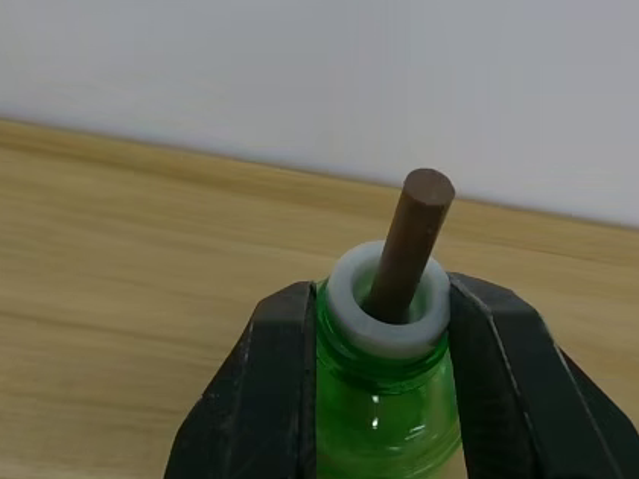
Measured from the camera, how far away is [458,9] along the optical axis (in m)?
0.156

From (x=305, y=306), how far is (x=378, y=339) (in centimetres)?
1.2

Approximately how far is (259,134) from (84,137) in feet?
0.185

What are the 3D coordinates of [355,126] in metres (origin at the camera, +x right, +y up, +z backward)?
(0.011, 0.035, -0.187)

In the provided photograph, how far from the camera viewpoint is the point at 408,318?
92 millimetres

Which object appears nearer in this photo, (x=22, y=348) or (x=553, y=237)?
(x=22, y=348)

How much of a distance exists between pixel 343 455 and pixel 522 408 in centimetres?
4.3

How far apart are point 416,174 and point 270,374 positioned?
3.2 cm

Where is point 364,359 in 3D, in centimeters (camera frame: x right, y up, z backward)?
(0.7, -1.8, -9.0)

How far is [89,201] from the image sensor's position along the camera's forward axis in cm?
17.4

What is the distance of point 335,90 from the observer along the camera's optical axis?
0.178m

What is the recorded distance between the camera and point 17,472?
0.391 ft

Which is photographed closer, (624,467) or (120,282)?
(624,467)

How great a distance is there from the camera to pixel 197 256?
16.5cm

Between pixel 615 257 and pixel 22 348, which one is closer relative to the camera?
pixel 22 348

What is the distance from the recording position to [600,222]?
19.7 cm

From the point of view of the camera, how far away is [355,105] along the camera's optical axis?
18.1 cm
